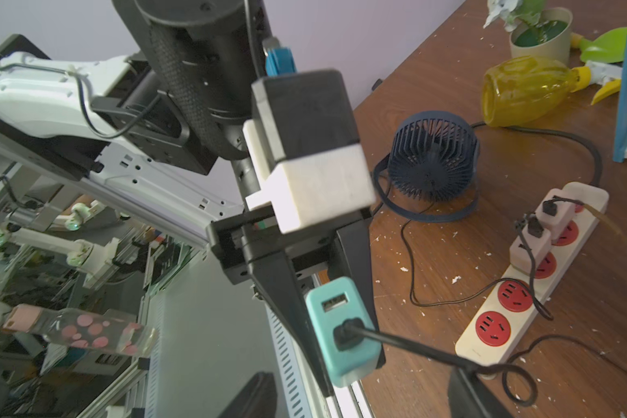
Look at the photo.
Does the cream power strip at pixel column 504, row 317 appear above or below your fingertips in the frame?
In the frame, the cream power strip at pixel column 504, row 317 is above the fingertips.
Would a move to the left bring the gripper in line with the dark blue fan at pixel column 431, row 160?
no
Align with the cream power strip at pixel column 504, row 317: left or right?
Looks like right.
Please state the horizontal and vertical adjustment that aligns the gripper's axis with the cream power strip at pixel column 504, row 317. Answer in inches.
You'd move 6.5 inches to the right and 5.1 inches down.
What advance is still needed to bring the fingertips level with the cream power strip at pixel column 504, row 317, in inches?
Roughly 6.7 inches.
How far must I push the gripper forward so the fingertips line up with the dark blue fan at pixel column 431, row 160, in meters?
Estimated 0.316 meters.
